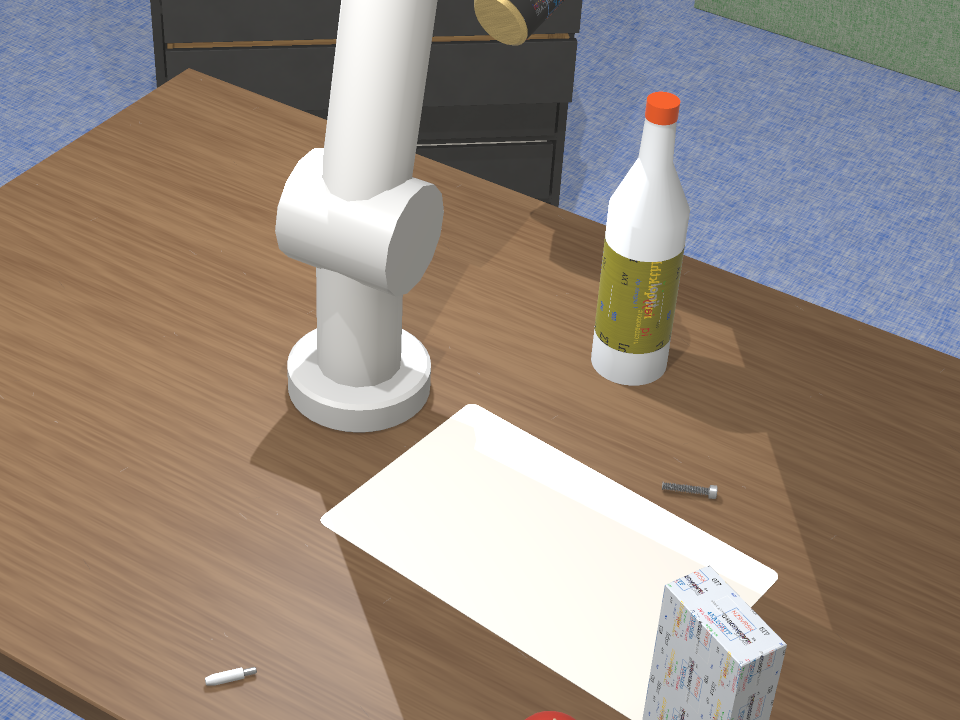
Question: I need to know if the plug at (229,676) is closer than 100 cm to the camera.
Answer: no

Question: Let me know whether the bolt at (692,489) is farther from the camera than 80 cm.
Answer: yes

Question: Are the camera and the bottle at (642,256) separated by more than 300 cm?
Answer: no

